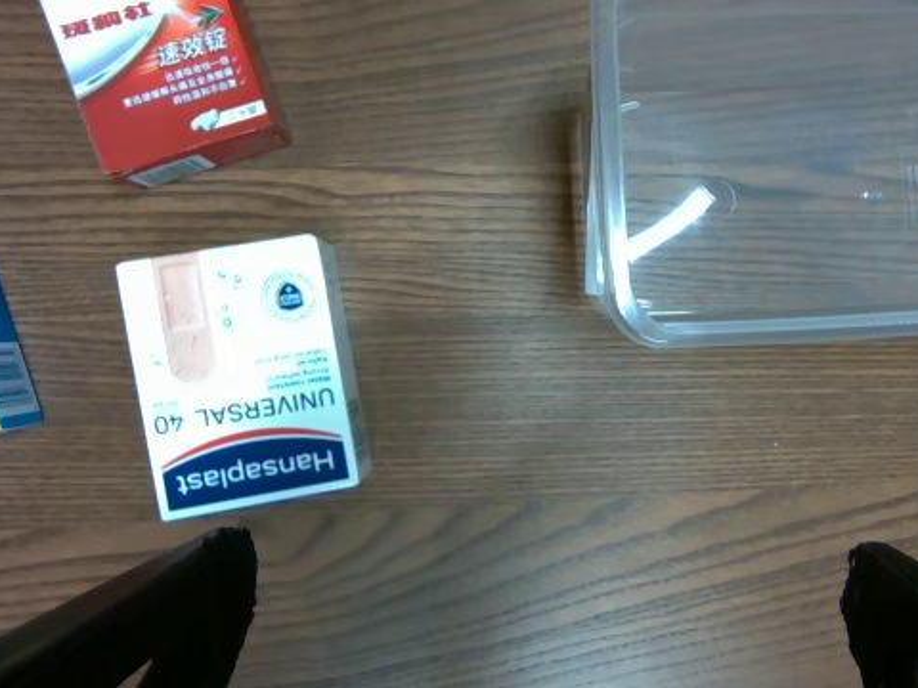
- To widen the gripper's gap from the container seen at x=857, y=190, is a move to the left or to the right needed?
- left
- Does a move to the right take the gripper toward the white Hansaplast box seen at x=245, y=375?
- no
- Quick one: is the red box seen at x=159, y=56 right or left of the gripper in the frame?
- left
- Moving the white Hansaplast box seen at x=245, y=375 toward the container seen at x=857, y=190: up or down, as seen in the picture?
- up
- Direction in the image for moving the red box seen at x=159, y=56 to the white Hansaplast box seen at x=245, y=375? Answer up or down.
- down
